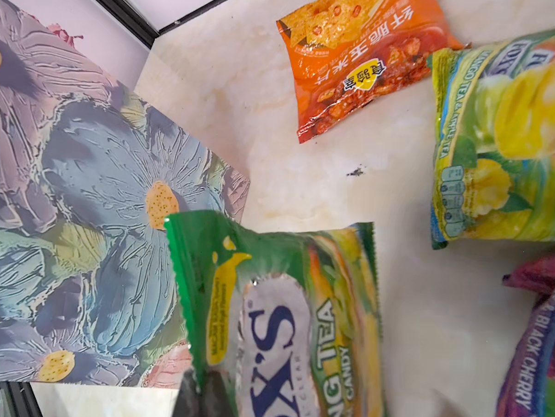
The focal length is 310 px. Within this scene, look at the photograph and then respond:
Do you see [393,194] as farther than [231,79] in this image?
No

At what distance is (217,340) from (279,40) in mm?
404

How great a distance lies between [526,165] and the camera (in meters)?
0.198

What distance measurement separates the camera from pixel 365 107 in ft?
1.005

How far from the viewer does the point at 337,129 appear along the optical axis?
31.5cm

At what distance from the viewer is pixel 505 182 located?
20.3cm

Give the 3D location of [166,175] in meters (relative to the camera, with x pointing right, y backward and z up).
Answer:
(-0.090, -0.237, 0.025)

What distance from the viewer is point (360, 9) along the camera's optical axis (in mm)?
327

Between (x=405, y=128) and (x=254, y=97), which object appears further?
(x=254, y=97)

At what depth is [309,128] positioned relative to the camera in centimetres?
30.8

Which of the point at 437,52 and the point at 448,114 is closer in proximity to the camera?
the point at 448,114

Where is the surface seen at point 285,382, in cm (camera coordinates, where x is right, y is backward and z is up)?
(0.2, -10.2, -5.2)

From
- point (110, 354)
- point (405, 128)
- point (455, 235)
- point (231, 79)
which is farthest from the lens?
point (231, 79)

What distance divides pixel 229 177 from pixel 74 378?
211 mm

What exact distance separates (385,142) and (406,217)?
0.065 m

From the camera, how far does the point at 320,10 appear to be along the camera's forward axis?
337 mm

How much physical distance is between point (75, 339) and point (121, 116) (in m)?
0.144

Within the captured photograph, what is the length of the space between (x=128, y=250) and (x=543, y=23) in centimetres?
31.6

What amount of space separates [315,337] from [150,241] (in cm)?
14.2

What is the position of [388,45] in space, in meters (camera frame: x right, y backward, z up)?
(0.087, -0.286, 0.126)

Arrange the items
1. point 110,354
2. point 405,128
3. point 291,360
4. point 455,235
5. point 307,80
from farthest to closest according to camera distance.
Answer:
point 307,80
point 405,128
point 455,235
point 110,354
point 291,360

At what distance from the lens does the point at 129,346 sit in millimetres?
199

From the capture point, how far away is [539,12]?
263mm
